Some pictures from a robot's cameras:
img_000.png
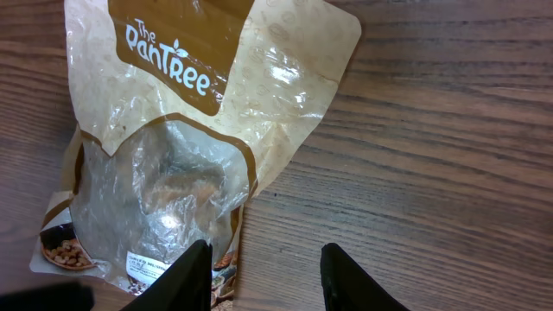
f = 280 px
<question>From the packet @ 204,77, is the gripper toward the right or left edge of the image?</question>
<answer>Right</answer>
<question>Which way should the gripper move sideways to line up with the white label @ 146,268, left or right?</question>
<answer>Left</answer>
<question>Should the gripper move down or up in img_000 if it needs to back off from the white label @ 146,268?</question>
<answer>Up</answer>
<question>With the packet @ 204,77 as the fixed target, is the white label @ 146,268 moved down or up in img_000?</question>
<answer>Up</answer>
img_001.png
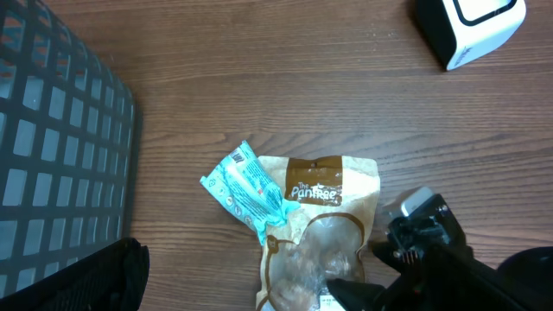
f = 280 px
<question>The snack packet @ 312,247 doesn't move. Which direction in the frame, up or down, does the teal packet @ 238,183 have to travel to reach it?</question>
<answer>Down</answer>
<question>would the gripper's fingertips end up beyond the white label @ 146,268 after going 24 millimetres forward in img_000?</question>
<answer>No</answer>
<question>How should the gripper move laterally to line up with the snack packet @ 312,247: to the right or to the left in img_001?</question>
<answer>Right</answer>
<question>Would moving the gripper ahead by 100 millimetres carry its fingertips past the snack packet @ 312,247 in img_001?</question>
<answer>No</answer>
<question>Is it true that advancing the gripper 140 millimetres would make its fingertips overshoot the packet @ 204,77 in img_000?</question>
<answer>Yes</answer>
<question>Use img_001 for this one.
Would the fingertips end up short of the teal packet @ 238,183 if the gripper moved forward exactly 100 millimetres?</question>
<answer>Yes</answer>
